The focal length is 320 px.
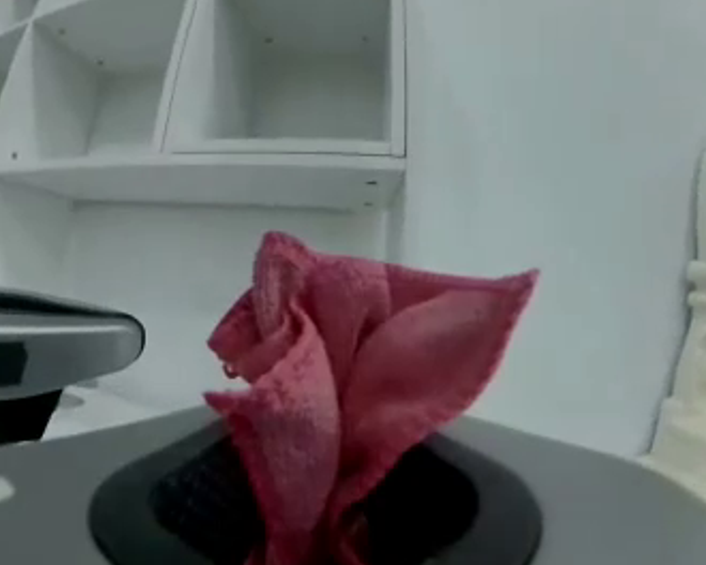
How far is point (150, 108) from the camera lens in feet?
1.658

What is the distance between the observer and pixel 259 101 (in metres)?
0.493

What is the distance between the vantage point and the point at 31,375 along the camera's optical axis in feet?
0.288

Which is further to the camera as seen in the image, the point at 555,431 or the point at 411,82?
the point at 555,431

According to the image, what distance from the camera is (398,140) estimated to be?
299 millimetres

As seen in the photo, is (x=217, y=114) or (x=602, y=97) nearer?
(x=217, y=114)

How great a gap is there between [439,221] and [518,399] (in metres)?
0.365

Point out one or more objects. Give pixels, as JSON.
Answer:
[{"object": "cloth", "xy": [349, 386]}]

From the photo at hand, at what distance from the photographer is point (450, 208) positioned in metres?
0.550

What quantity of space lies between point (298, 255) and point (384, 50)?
1.628ft

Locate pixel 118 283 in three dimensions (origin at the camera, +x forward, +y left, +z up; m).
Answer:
(0.566, 0.477, -0.013)

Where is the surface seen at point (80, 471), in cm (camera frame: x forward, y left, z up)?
(4.9, 5.4, -4.1)

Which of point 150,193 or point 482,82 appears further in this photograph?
point 482,82

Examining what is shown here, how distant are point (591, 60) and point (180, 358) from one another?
3.477 ft

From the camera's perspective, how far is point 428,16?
0.514 m

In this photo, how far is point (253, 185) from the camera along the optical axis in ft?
1.273

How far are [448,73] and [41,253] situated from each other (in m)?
0.895

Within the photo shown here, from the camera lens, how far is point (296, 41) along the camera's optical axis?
42.5 cm
